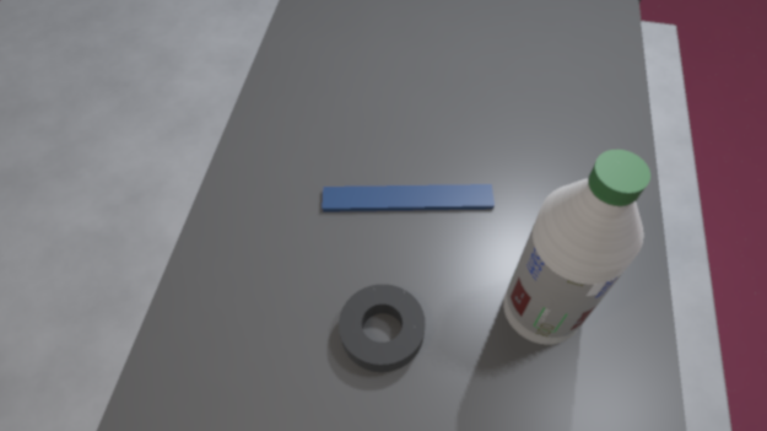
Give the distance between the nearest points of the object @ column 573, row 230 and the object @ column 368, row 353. 69 mm
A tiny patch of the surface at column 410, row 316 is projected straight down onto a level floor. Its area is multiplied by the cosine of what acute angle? 0 deg
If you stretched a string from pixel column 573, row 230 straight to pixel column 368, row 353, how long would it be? 176 mm
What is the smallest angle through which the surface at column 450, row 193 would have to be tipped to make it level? 0 deg
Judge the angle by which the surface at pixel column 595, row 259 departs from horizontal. 60 deg
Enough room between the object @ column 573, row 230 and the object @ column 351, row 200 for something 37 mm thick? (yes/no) yes
